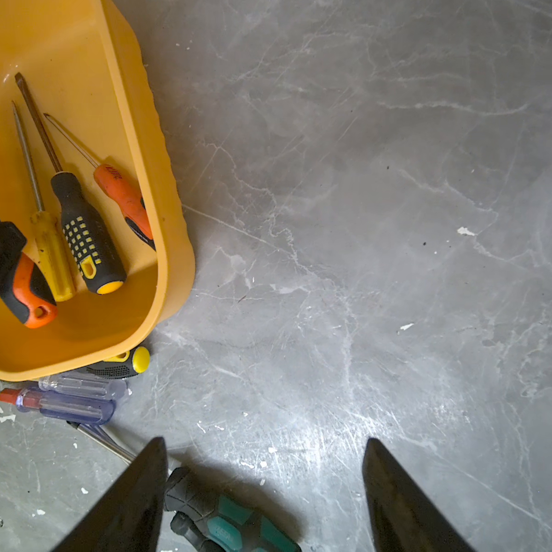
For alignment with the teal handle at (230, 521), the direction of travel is left.
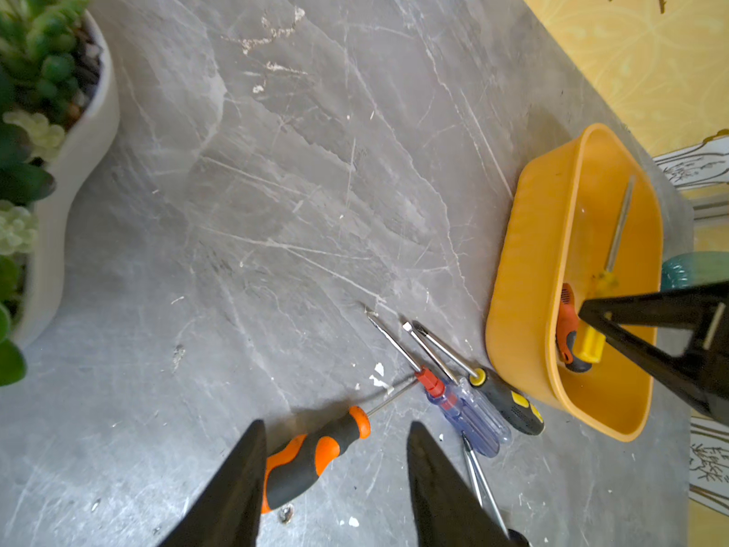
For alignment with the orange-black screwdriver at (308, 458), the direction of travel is left.
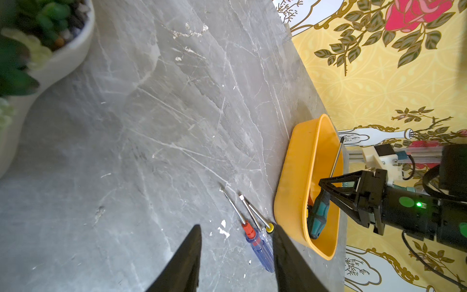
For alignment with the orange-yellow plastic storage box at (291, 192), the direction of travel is right.
